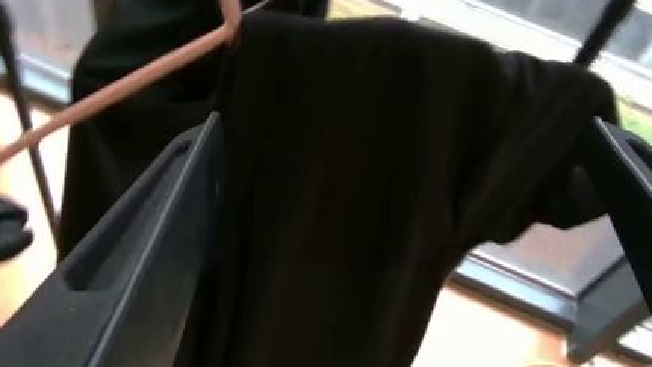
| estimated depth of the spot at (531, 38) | 1.099 m |
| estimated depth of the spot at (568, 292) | 1.560 m |
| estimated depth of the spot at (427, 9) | 1.134 m |
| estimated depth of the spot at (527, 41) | 1.108 m |
